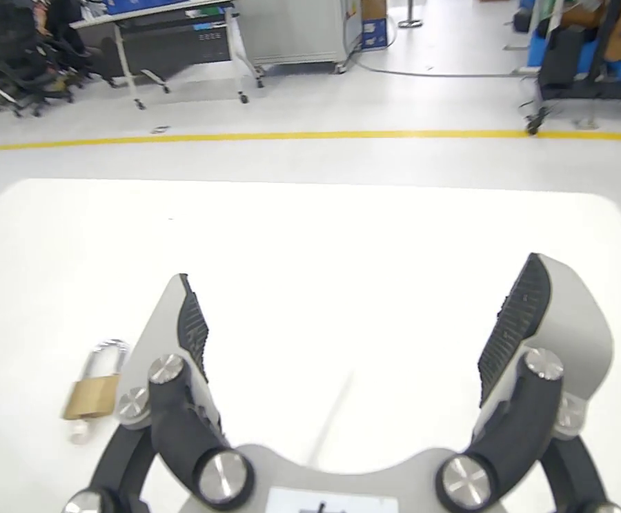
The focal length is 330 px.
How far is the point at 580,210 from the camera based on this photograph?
344 millimetres

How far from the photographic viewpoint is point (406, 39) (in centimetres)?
347.7

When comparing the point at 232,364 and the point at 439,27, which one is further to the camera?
the point at 439,27

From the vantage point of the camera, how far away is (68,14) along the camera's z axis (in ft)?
10.851

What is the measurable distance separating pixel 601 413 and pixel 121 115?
365.7cm

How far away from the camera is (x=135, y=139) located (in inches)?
101.85

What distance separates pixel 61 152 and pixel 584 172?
3501mm

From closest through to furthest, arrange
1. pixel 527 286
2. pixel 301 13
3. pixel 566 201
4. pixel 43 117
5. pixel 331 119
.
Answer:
pixel 527 286
pixel 566 201
pixel 331 119
pixel 301 13
pixel 43 117

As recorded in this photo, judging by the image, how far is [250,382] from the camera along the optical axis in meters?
0.278

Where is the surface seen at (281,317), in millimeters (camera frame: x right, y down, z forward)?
(-26, 58, 316)

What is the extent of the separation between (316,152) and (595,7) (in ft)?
7.157

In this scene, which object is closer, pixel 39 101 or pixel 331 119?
pixel 331 119

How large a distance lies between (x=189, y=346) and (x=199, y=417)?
2.8 cm

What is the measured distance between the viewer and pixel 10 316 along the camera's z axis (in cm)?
38.2

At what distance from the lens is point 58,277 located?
0.415 metres

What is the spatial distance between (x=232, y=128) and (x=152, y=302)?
238.7cm

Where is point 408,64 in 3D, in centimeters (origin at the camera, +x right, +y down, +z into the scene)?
(89.7, -175.0, 293.8)

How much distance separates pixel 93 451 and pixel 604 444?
0.379 meters

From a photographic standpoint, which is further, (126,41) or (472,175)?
(126,41)

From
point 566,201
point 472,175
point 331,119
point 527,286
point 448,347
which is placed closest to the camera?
point 527,286

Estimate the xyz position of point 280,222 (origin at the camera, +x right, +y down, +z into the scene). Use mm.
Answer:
(-36, -42, 411)

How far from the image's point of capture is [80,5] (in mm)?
3340

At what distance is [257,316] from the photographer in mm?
322
